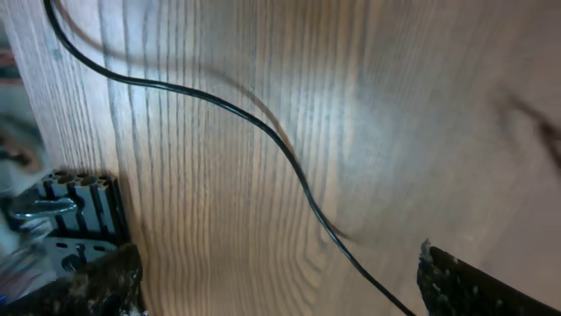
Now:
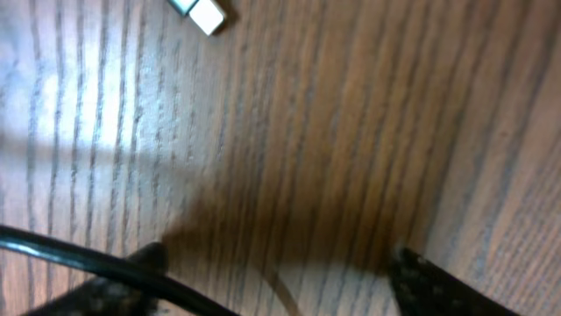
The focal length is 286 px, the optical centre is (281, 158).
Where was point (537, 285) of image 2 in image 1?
[389, 89]
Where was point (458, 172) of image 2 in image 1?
[343, 33]
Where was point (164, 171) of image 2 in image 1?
[216, 44]
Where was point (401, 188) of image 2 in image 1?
[320, 43]
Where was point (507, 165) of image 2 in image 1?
[365, 28]
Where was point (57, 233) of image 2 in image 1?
[172, 80]
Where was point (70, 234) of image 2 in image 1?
[177, 80]
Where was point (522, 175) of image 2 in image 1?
[373, 32]
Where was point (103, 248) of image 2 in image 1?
[192, 86]
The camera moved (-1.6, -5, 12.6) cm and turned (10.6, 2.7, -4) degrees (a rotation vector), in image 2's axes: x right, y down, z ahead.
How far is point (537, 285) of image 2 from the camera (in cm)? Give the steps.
Match in image 1: (389, 89)
Lens distortion: small
With the camera's turn undone = (389, 89) rotated by (-10.6, -2.7, 4) degrees = (374, 151)
Shift in x = 374 − 537 = -163 px
Pixels from centre = 374 − 281 = 93 px
Depth = (focal length × move right − pixels from centre × move ahead) / shift = (286 × (-1.6) − 93 × 12.6) / (-163) = (-457.6 − 1171.8) / (-163) = -1629.4 / (-163) = 10.0 cm
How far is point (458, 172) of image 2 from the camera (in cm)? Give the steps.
Match in image 1: (343, 33)
Lens distortion: small
With the camera's turn undone = (343, 33) rotated by (-10.6, -2.7, 4) degrees = (332, 96)
Shift in x = 332 − 458 = -126 px
Pixels from centre = 332 − 281 = 51 px
Depth = (focal length × move right − pixels from centre × move ahead) / shift = (286 × (-1.6) − 51 × 12.6) / (-126) = (-457.6 − 642.6) / (-126) = -1100.2 / (-126) = 8.7 cm
